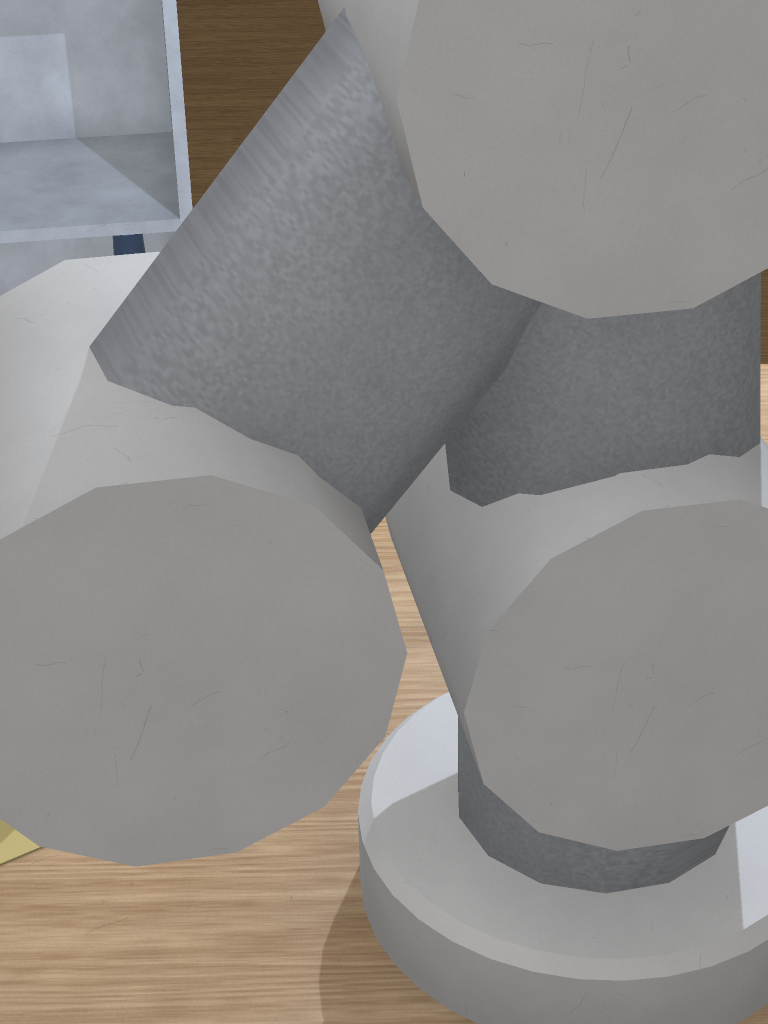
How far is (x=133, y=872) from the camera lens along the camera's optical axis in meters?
0.586

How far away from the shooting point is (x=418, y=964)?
0.532 meters

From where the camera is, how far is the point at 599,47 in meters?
0.375

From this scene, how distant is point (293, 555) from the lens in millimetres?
408

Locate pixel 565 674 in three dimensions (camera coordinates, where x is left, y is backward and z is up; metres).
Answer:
(-0.044, -0.458, -0.039)

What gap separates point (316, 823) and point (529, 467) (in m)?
0.192

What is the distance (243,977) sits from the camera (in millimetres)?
547

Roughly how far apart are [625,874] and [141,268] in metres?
0.211

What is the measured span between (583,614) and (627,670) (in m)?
0.022

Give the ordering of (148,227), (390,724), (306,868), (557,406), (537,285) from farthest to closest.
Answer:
(148,227)
(390,724)
(306,868)
(557,406)
(537,285)

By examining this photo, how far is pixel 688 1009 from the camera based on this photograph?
1.680ft

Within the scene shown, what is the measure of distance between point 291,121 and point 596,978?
0.240 metres

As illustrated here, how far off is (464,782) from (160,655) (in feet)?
0.501

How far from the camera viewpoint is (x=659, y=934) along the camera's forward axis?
0.510 metres

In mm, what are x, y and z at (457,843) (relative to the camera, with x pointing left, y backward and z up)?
(-21, -543, -95)

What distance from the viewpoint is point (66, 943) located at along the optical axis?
1.838 ft

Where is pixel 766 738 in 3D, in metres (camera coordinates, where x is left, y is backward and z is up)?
(-0.098, -0.482, -0.058)

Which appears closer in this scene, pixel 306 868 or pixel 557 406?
pixel 557 406

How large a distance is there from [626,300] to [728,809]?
0.155m

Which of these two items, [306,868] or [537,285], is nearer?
[537,285]

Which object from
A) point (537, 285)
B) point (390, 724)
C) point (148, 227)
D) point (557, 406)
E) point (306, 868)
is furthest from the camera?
point (148, 227)

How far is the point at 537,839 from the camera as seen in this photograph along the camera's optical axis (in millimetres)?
521

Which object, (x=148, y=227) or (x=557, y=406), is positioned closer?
(x=557, y=406)
